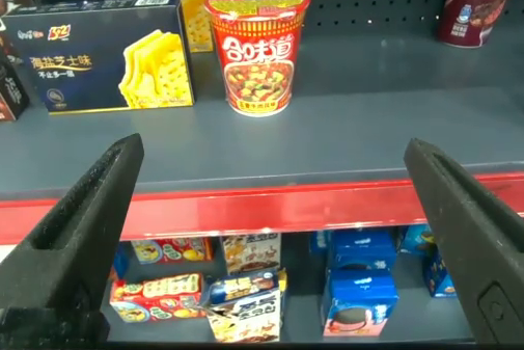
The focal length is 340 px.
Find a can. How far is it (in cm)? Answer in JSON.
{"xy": [257, 11], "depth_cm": 26.5}
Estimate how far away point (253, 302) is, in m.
0.460
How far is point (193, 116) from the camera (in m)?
0.332
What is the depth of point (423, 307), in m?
0.569
